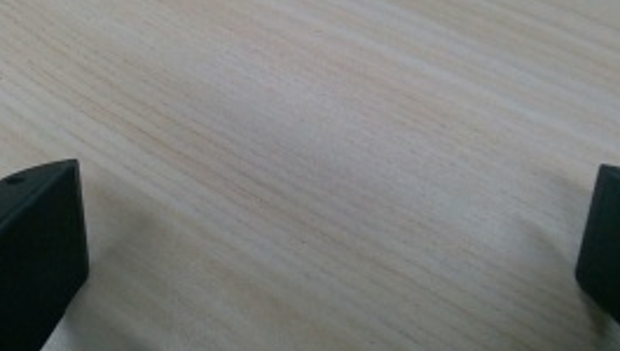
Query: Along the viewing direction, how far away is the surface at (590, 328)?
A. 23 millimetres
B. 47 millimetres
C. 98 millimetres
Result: C. 98 millimetres
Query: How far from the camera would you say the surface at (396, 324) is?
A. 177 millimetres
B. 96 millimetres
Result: B. 96 millimetres
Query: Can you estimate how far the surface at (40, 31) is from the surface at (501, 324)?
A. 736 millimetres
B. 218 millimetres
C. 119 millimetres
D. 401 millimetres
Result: C. 119 millimetres
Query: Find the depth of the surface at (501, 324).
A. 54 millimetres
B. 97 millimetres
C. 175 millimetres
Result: B. 97 millimetres
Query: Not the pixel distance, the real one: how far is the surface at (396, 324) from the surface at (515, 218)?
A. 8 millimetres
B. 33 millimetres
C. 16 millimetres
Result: B. 33 millimetres
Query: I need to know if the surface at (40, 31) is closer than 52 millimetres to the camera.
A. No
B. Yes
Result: A. No
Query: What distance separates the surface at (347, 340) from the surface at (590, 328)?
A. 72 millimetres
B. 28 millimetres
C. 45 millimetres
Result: C. 45 millimetres
